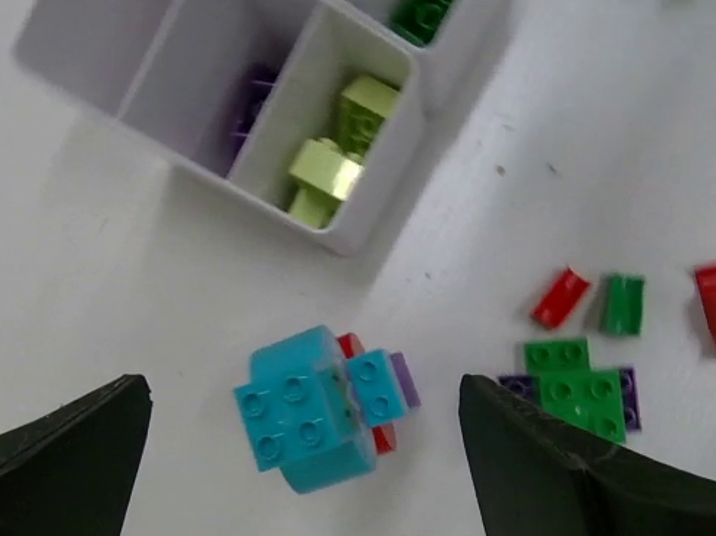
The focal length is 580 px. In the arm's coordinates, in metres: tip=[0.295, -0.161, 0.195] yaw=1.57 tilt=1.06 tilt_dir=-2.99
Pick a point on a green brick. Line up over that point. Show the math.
Green brick: pixel (621, 321)
Where the gripper would land: (372, 396)
Error right in the picture ~ 0.116 m
Error up in the picture ~ 0.037 m
Picture right, in the arm's axes = (cos(yaw), sin(yaw)) = (cos(1.57), sin(1.57)) = (0.001, 1.000)
Picture up, in the arm's axes = (-sin(yaw), cos(yaw)) = (-1.000, 0.001)
Move = error right * picture right + error up * picture up = 0.116 * (0.001, 1.000) + 0.037 * (-1.000, 0.001) = (-0.037, 0.116) m
New position = tip + move = (0.295, -0.161) + (-0.037, 0.116) = (0.258, -0.045) m
Length of the move = sqrt((-0.037)**2 + 0.116**2) = 0.122 m
Lined up to begin with (within 0.02 m)? 0.122 >= 0.02, so no
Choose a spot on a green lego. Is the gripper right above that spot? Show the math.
Green lego: pixel (554, 355)
Where the gripper would land: (372, 396)
Error right in the picture ~ 0.084 m
Error up in the picture ~ 0.022 m
Picture right, in the arm's axes = (cos(yaw), sin(yaw)) = (cos(1.57), sin(1.57)) = (0.001, 1.000)
Picture up, in the arm's axes = (-sin(yaw), cos(yaw)) = (-1.000, 0.001)
Move = error right * picture right + error up * picture up = 0.084 * (0.001, 1.000) + 0.022 * (-1.000, 0.001) = (-0.022, 0.084) m
New position = tip + move = (0.295, -0.161) + (-0.022, 0.084) = (0.273, -0.077) m
Length of the move = sqrt((-0.022)**2 + 0.084**2) = 0.087 m
Lined up (within 0.02 m)? 0.087 >= 0.02, so no
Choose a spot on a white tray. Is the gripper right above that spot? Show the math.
White tray: pixel (157, 46)
Where the gripper would land: (372, 396)
Error right in the picture ~ -0.083 m
Error up in the picture ~ 0.153 m
Picture right, in the arm's axes = (cos(yaw), sin(yaw)) = (cos(1.57), sin(1.57)) = (0.001, 1.000)
Picture up, in the arm's axes = (-sin(yaw), cos(yaw)) = (-1.000, 0.001)
Move = error right * picture right + error up * picture up = -0.083 * (0.001, 1.000) + 0.153 * (-1.000, 0.001) = (-0.153, -0.083) m
New position = tip + move = (0.295, -0.161) + (-0.153, -0.083) = (0.142, -0.244) m
Length of the move = sqrt((-0.153)**2 + (-0.083)**2) = 0.174 m
Lined up (within 0.02 m)? 0.174 >= 0.02, so no
